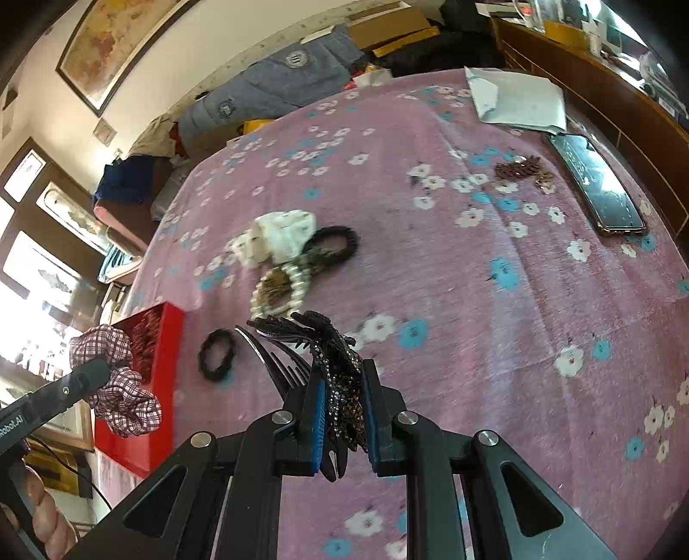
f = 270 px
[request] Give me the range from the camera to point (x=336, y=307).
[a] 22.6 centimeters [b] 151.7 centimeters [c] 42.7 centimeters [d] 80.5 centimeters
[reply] [a] 22.6 centimeters
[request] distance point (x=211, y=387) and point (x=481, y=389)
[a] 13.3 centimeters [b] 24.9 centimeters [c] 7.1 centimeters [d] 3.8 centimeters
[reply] [b] 24.9 centimeters
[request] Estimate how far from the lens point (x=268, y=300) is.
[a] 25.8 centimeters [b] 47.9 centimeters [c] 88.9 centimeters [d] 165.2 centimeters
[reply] [a] 25.8 centimeters
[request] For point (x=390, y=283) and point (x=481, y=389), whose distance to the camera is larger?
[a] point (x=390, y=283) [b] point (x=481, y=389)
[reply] [a] point (x=390, y=283)
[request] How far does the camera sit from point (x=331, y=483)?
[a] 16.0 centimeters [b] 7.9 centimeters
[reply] [a] 16.0 centimeters
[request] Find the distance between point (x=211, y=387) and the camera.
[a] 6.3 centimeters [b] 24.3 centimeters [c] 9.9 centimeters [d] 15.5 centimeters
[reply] [b] 24.3 centimeters
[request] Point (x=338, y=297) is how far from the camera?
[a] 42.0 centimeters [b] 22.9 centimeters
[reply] [b] 22.9 centimeters
